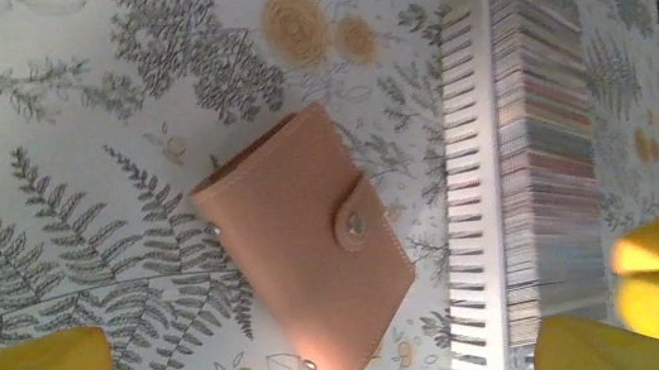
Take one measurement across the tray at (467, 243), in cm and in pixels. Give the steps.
Physical size ≈ 9.6 cm
Edges: (448, 219), (599, 215)
Size in pixels = √((599 − 448)² + (219 − 215)²) = 151 px
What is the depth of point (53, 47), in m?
0.175
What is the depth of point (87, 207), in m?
0.174
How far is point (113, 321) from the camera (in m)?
0.174
